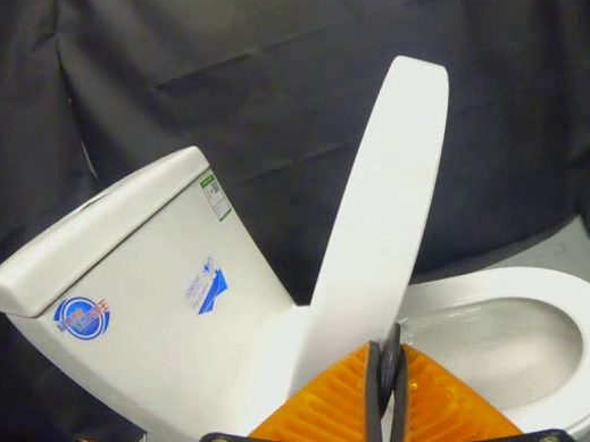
Question: Of the tank located at 142,269 and the spot at pixel 273,72, which one is farther from the camera? Reply in plain English.
Answer: Of the spot at pixel 273,72 and the tank located at 142,269, the more remote from the camera is the spot at pixel 273,72.

Question: Of the spot at pixel 163,425 and the spot at pixel 233,319, which one is farther from the camera? Reply in plain English.
Answer: Of the spot at pixel 233,319 and the spot at pixel 163,425, the more remote from the camera is the spot at pixel 233,319.

Question: Of the spot at pixel 498,190 and the spot at pixel 214,428, which one is farther from the camera? Reply in plain English.
Answer: Of the spot at pixel 214,428 and the spot at pixel 498,190, the more remote from the camera is the spot at pixel 498,190.

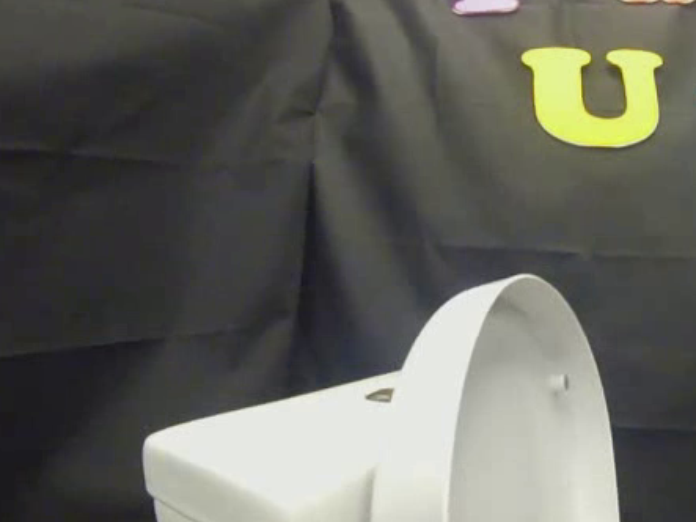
Question: Of the spot at pixel 346,63 and the white tank located at 260,475, which one is farther from the camera? Reply in plain English.
Answer: Of the white tank located at 260,475 and the spot at pixel 346,63, the more remote from the camera is the spot at pixel 346,63.

Question: Of the spot at pixel 549,408 and the black cloth wall located at 40,255, which one is farther from the camera? Reply in plain English.
Answer: Of the black cloth wall located at 40,255 and the spot at pixel 549,408, the more remote from the camera is the black cloth wall located at 40,255.

Question: Of the spot at pixel 531,69 and the spot at pixel 87,129, which one is farther from the camera? Reply in plain English.
Answer: Of the spot at pixel 87,129 and the spot at pixel 531,69, the more remote from the camera is the spot at pixel 531,69.

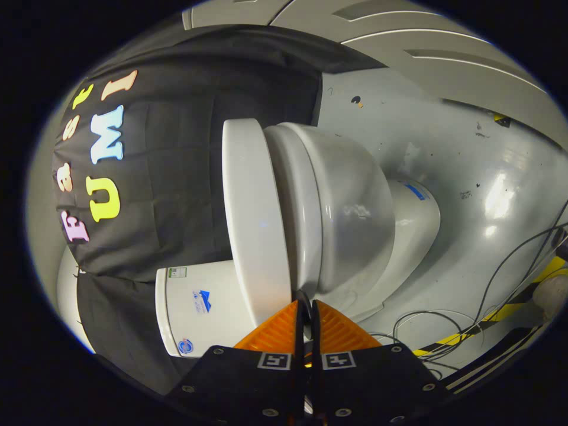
Question: Of the spot at pixel 432,118 and the spot at pixel 326,77, which one is farther from the camera? Reply in plain English.
Answer: Of the spot at pixel 326,77 and the spot at pixel 432,118, the more remote from the camera is the spot at pixel 326,77.

Question: Of the spot at pixel 163,174 and the spot at pixel 387,157, which one is farther from the camera? Reply in plain English.
Answer: Of the spot at pixel 387,157 and the spot at pixel 163,174, the more remote from the camera is the spot at pixel 163,174.

Question: Of the spot at pixel 167,322 and the spot at pixel 168,158, which one is farther from the camera? Reply in plain English.
Answer: Of the spot at pixel 168,158 and the spot at pixel 167,322, the more remote from the camera is the spot at pixel 168,158.

